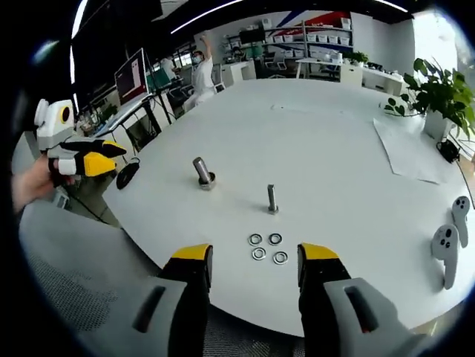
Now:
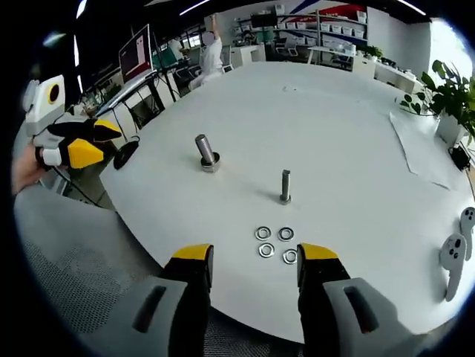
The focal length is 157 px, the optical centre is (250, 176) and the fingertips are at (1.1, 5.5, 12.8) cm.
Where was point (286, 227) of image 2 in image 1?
[275, 233]
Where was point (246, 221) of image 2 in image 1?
[239, 230]
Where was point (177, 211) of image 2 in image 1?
[178, 225]
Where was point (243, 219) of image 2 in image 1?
[237, 229]
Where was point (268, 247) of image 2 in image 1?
[261, 251]
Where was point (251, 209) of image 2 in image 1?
[244, 220]
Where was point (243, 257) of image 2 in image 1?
[238, 261]
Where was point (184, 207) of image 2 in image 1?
[185, 221]
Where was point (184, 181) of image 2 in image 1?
[182, 199]
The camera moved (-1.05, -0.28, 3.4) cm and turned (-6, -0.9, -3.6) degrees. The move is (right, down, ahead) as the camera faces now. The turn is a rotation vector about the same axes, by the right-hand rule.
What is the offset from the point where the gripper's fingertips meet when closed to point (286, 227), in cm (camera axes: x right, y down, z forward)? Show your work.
Match in image 1: (275, 233)
Lens distortion: too large to triangulate
Depth by eye: about 19.0 cm
Right of the camera: about 4.7 cm
Down from the camera: about 6.5 cm
Offset = (right, down, depth) - fingertips = (4.7, 6.5, 19.0) - (1.1, 5.5, 12.8) = (3.6, 1.0, 6.2) cm
Between the fingers? no
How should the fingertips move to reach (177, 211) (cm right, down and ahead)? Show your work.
Match in image 1: (178, 225)
Lens distortion: too large to triangulate
Depth by eye: about 23.0 cm
Right of the camera: about -11.8 cm
Down from the camera: about 5.6 cm
Offset = (right, down, depth) - fingertips = (-11.8, 5.6, 23.0) - (1.1, 5.5, 12.8) = (-12.9, 0.1, 10.2) cm
Between the fingers? no
